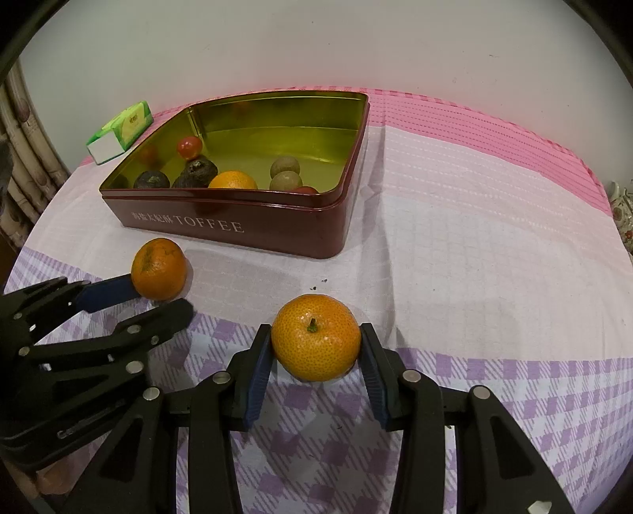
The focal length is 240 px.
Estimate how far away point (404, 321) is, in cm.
12.3
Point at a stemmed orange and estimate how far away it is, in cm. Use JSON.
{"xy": [315, 342], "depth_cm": 9.7}
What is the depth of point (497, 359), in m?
0.110
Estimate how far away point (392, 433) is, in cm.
9.8
